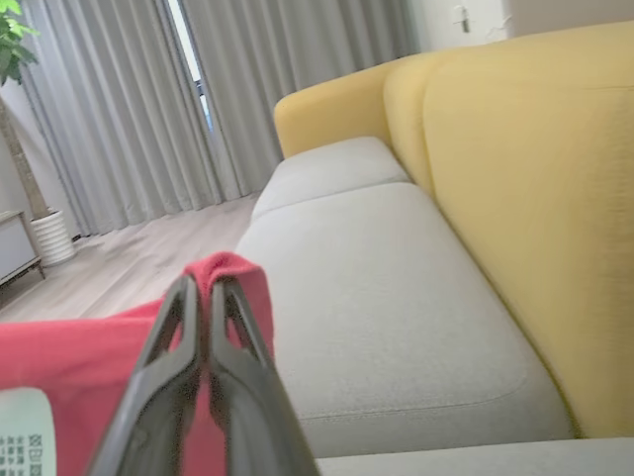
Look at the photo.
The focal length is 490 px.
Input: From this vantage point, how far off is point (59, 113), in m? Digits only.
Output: 3.64
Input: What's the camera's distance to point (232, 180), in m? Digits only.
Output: 3.76
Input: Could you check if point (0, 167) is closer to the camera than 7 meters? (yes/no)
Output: Yes
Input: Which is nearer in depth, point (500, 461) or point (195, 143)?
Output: point (500, 461)
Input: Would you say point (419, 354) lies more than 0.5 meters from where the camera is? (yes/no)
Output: Yes
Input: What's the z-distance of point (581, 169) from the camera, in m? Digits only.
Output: 0.54
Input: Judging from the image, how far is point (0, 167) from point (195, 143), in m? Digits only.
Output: 1.46
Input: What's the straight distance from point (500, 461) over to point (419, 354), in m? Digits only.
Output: 0.21
